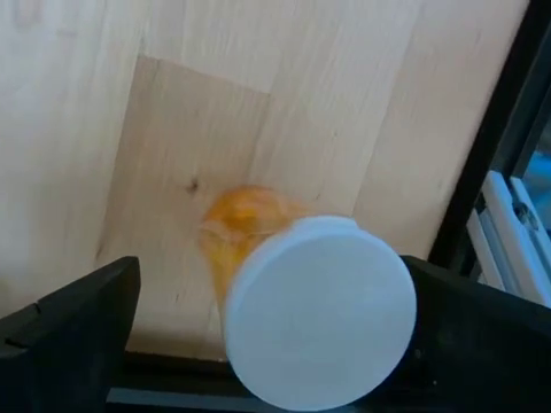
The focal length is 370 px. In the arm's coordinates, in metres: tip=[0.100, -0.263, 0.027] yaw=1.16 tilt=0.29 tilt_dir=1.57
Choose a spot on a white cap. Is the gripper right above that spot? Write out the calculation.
White cap: at (319, 310)
Where the gripper would land: (263, 274)
Error right in the picture ≈ 0.003 m
Error up in the picture ≈ 0.003 m
Picture right, in the arm's axes = (cos(yaw), sin(yaw)) = (cos(1.16), sin(1.16)) = (0.399, 0.917)
Picture up, in the arm's axes = (-sin(yaw), cos(yaw)) = (-0.917, 0.399)
Move = error right · picture right + error up · picture up = 0.003 · (0.399, 0.917) + 0.003 · (-0.917, 0.399) = (-0.002, 0.004) m
New position = tip + move = (0.100, -0.263) + (-0.002, 0.004) = (0.098, -0.259) m
Length of the move = √((-0.002)² + 0.004²) = 0.004 m
Lined up (within 0.02 m)? 0.004 < 0.02, so yes
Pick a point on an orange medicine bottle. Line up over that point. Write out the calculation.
Orange medicine bottle: at (243, 230)
Where the gripper would land: (263, 274)
Error right in the picture ≈ -0.001 m
Error up in the picture ≈ 0.010 m
Picture right, in the arm's axes = (cos(yaw), sin(yaw)) = (cos(1.16), sin(1.16)) = (0.399, 0.917)
Picture up, in the arm's axes = (-sin(yaw), cos(yaw)) = (-0.917, 0.399)
Move = error right · picture right + error up · picture up = -0.001 · (0.399, 0.917) + 0.010 · (-0.917, 0.399) = (-0.010, 0.003) m
New position = tip + move = (0.100, -0.263) + (-0.010, 0.003) = (0.090, -0.260) m
Length of the move = √((-0.010)² + 0.003²) = 0.010 m
Already lined up (within 0.02 m)? 0.010 < 0.02, so yes
